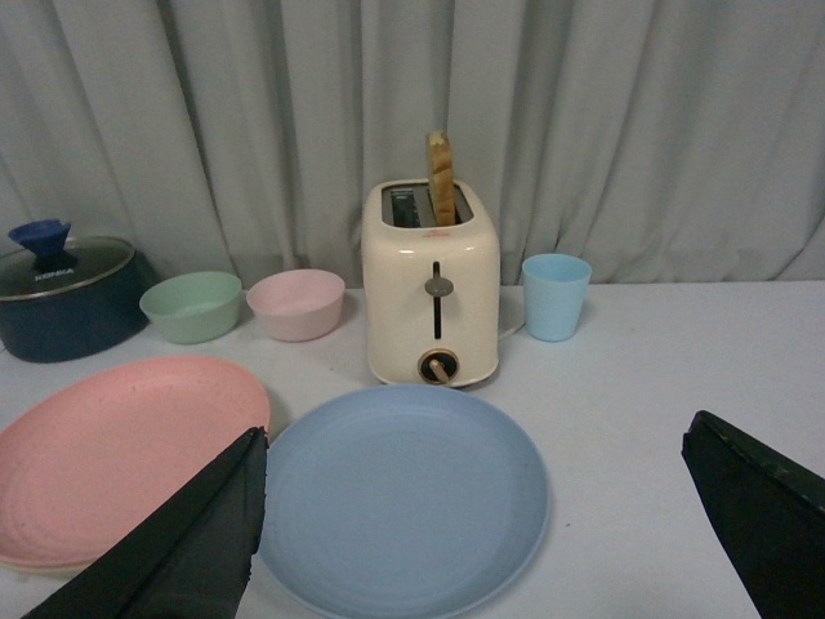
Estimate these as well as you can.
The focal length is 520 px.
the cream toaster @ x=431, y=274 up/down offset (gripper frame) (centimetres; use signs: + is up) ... -12.4
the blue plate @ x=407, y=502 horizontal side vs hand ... left
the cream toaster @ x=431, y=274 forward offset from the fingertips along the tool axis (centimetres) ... 33.2
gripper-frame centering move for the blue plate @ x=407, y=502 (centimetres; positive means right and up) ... -1.3, -25.9
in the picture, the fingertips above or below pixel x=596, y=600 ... above
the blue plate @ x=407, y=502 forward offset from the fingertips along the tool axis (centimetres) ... 20.0
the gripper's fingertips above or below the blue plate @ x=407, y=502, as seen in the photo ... above
